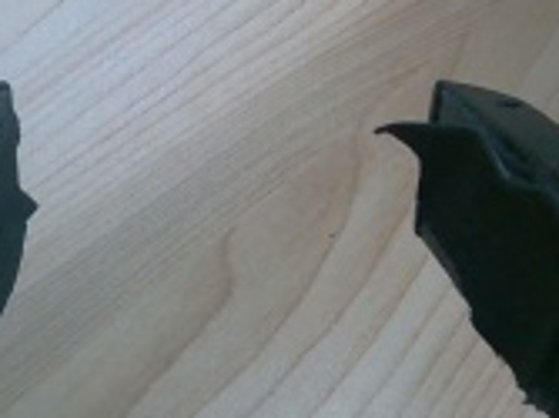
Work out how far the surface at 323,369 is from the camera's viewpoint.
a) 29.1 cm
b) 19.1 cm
b) 19.1 cm
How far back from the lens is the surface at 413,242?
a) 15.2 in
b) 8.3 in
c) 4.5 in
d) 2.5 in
b) 8.3 in
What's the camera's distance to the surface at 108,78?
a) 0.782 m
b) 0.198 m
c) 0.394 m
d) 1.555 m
b) 0.198 m
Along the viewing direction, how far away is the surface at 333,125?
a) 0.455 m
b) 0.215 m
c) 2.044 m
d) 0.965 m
b) 0.215 m
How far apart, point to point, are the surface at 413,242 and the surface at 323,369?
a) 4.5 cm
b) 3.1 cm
a) 4.5 cm
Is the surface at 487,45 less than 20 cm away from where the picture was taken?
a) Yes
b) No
b) No
